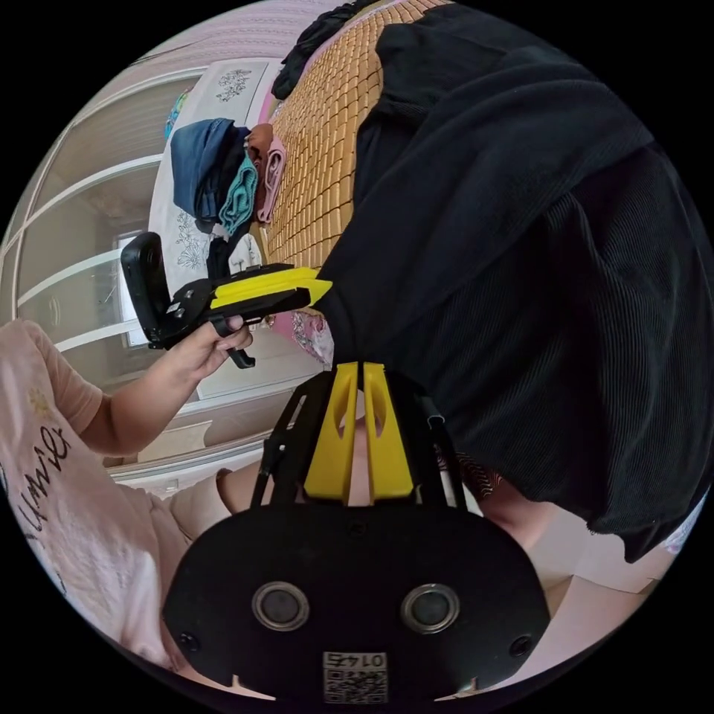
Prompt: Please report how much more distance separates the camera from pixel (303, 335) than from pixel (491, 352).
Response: about 10.0 in

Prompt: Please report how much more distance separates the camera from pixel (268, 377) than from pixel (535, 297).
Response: about 41.8 in

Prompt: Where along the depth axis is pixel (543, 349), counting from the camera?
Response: about 3.0 in

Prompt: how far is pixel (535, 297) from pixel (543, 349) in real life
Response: about 1.0 in

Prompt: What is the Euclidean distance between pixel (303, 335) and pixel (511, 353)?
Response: about 12.6 in

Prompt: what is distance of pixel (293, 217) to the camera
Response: about 11.8 in

